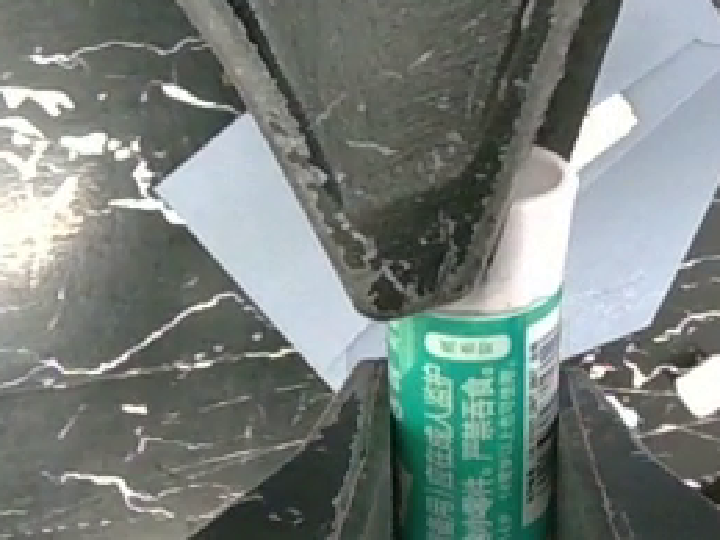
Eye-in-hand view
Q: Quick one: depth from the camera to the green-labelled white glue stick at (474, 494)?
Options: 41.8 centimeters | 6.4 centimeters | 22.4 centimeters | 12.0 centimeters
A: 12.0 centimeters
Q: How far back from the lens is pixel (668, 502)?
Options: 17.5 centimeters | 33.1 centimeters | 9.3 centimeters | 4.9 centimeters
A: 9.3 centimeters
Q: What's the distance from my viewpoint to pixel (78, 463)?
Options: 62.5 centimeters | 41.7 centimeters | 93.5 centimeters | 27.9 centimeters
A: 41.7 centimeters
